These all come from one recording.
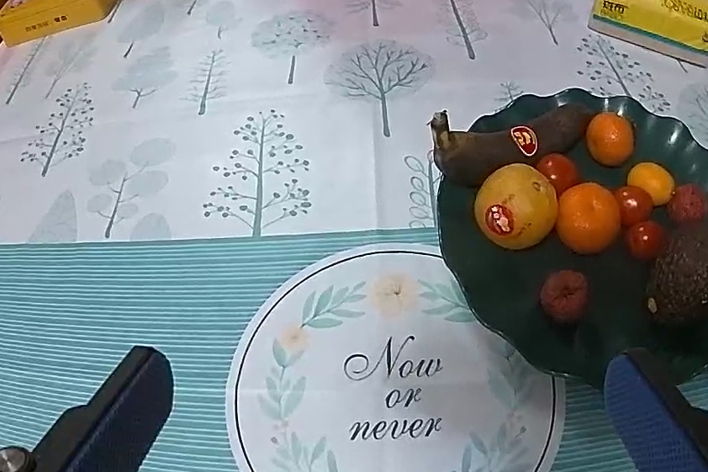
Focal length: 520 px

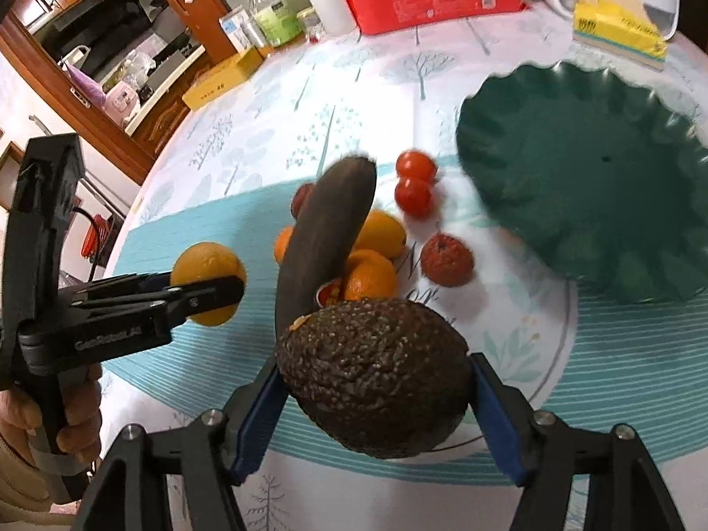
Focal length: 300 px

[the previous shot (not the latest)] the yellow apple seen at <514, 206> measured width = 5cm
